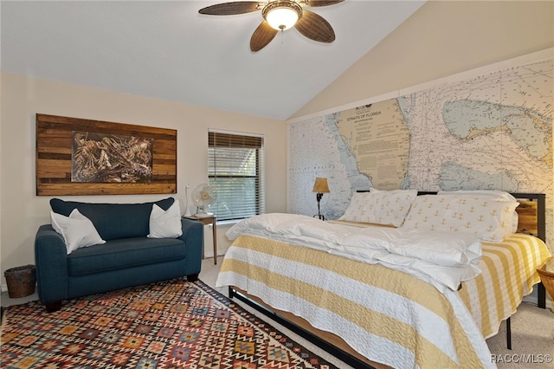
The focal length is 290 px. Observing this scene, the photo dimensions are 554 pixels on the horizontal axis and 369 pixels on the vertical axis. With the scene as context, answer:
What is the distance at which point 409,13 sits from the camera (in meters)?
3.42

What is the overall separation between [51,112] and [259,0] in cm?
268

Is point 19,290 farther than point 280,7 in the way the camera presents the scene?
Yes

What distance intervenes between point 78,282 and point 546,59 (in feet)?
15.3

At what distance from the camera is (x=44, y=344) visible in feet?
6.61

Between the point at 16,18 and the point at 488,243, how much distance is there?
4.35 m

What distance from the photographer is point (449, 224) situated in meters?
2.60

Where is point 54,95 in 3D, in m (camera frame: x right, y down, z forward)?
(-2.52, -1.00, 3.22)

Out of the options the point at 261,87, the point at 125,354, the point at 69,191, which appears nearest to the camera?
the point at 125,354

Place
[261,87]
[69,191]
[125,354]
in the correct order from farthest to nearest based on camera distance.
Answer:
[261,87], [69,191], [125,354]

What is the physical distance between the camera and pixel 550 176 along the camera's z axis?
254cm

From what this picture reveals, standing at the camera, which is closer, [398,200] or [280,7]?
[280,7]

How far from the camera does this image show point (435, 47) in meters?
3.26

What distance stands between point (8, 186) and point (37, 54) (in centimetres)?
139

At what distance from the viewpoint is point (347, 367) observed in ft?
5.69

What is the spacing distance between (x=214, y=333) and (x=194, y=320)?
297 mm

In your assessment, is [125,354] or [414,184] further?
[414,184]

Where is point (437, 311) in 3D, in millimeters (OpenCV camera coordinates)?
(724, 572, 1285)

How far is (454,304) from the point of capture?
1329 mm

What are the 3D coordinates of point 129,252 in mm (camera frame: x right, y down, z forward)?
(-1470, 677, 2840)

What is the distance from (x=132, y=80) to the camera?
11.4 feet

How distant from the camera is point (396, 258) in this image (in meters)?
1.54

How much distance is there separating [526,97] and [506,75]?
0.92ft
